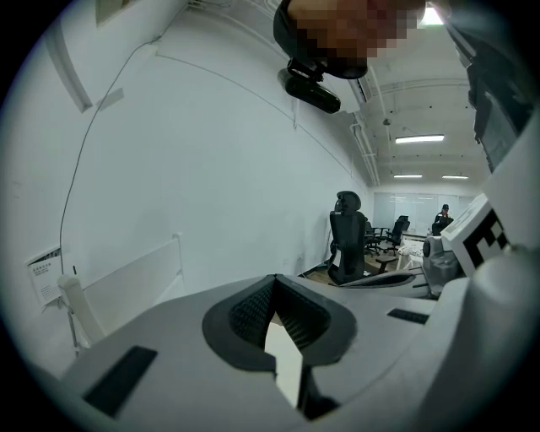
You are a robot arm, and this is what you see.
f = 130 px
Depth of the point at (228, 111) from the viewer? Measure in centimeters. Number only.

80.8

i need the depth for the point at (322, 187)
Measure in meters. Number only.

1.820

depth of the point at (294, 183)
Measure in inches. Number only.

54.4

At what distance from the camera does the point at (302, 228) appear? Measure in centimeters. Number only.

154.6

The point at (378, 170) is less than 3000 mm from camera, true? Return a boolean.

False

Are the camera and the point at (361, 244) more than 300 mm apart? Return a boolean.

True

